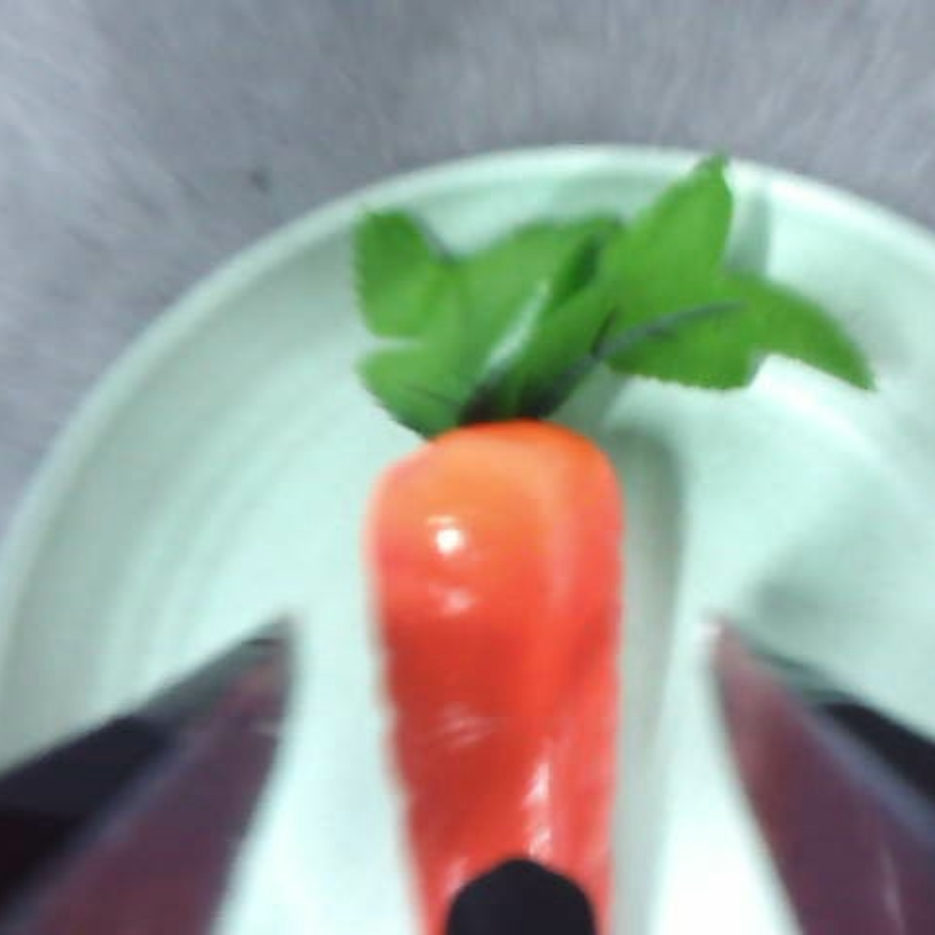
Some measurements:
**Question:** Quick one: is the plate @ (162, 507) leftward of the tool tip?
**Answer:** yes

**Question:** Let me know the depth of the plate @ (162, 507). I need it in cm. Tell me briefly.
**Answer:** That's 17.7 cm.

**Question:** Work out how far the gripper fingertips are from the carrot @ (501, 645). I need it in cm. Tell me briefly.
**Answer:** About 1.4 cm.

